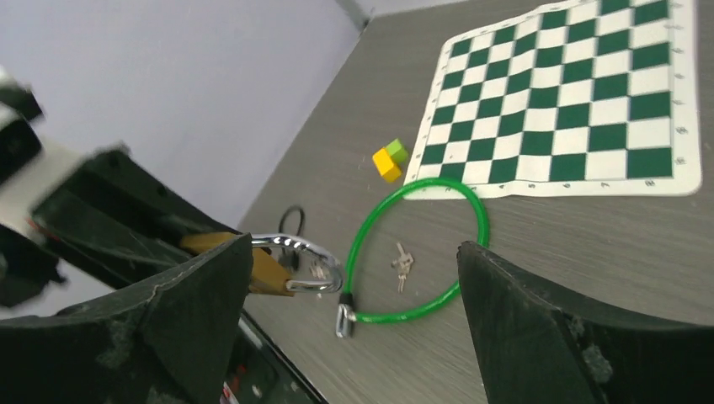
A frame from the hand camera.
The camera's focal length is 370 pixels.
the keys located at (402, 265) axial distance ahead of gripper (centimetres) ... 16.4
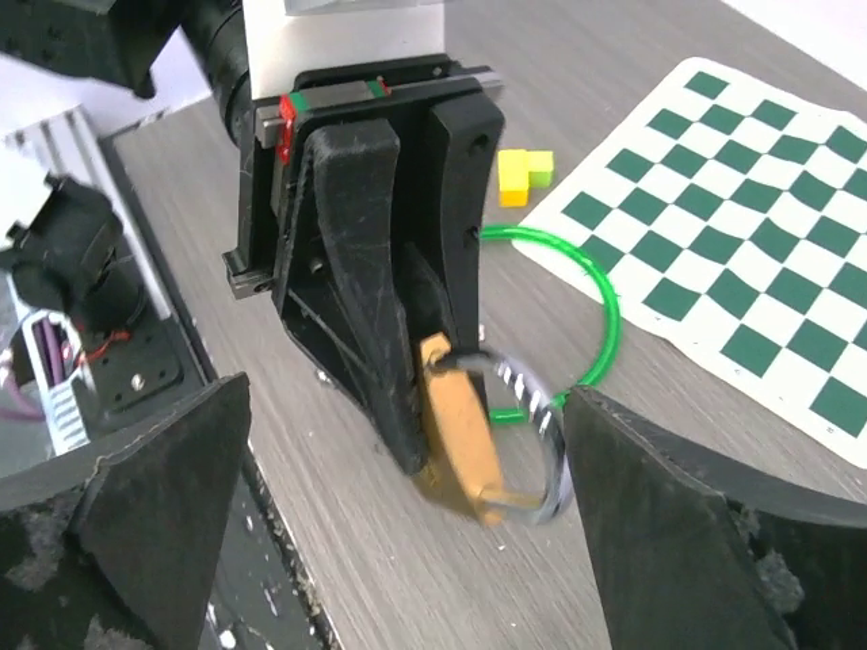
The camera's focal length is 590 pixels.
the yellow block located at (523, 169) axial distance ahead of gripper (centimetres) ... 38.4
